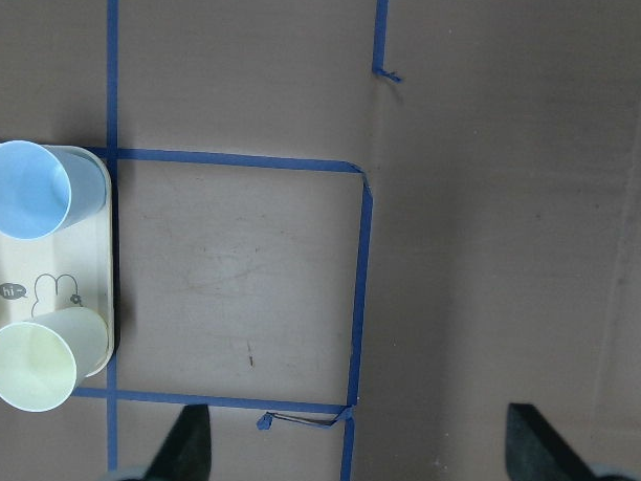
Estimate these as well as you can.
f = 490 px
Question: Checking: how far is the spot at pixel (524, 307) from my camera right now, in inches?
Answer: Roughly 18.3 in

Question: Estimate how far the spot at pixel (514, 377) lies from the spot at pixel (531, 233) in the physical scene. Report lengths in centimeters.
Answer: Roughly 14.3 cm

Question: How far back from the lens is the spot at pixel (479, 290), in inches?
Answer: Roughly 18.3 in

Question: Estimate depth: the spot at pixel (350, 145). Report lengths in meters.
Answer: Roughly 0.447 m

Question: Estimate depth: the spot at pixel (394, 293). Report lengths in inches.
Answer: Roughly 18.4 in

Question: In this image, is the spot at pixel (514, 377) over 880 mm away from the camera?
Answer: Nope

